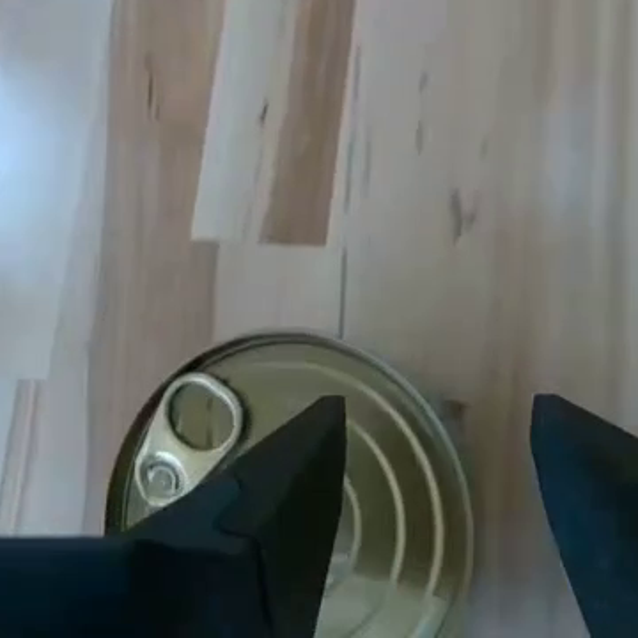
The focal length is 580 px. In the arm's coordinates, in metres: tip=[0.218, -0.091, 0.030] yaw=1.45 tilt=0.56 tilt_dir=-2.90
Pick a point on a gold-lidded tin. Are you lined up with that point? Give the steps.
Gold-lidded tin: pixel (387, 475)
Where the gripper would land: (468, 423)
Gap right in the picture ≈ -0.017 m
Gap up in the picture ≈ -0.011 m
Picture right, in the arm's axes = (cos(yaw), sin(yaw)) = (cos(1.45), sin(1.45)) = (0.121, 0.993)
Picture up, in the arm's axes = (-sin(yaw), cos(yaw)) = (-0.993, 0.121)
Move = gap right × picture right + gap up × picture up = -0.017 × (0.121, 0.993) + (-0.011) × (-0.993, 0.121) = (0.009, -0.018) m
New position = tip + move = (0.218, -0.091) + (0.009, -0.018) = (0.227, -0.109) m
Distance to move = √(0.009² + (-0.018)²) = 0.02012 m
Lined up (within 0.02 m)? 0.02012 ≥ 0.02, so no
